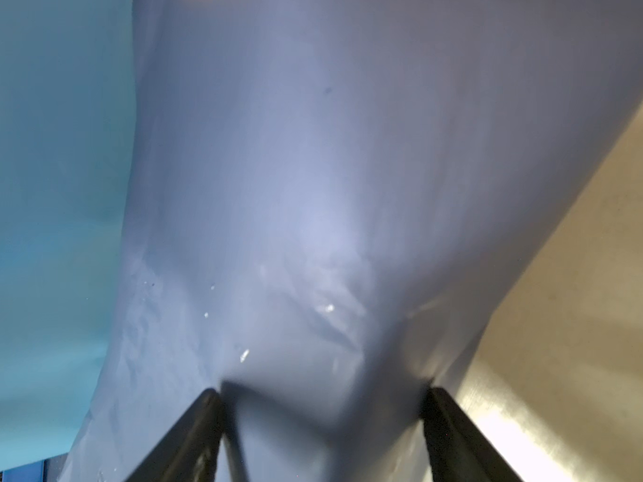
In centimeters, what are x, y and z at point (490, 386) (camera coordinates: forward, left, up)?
(11.3, -5.9, -4.7)

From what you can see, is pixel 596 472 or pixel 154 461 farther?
pixel 596 472

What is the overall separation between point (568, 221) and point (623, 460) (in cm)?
6.4

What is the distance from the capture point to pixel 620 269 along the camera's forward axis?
89mm

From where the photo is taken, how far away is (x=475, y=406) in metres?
0.12

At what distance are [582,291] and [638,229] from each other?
0.84 inches

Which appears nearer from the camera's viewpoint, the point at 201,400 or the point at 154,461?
the point at 154,461

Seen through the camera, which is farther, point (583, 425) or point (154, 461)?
point (583, 425)

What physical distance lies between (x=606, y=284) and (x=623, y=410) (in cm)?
3.3

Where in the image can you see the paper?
[303,170]

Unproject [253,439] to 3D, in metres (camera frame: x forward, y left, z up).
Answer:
(0.096, 0.020, -0.055)

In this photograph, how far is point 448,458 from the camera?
75mm

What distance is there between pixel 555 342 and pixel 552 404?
0.060 ft

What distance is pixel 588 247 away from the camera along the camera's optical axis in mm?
94

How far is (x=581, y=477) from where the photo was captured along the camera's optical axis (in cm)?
9.6

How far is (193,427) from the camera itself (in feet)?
0.26

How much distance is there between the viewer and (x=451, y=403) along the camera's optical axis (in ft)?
0.28

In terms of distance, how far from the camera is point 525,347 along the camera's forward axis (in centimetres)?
10.5
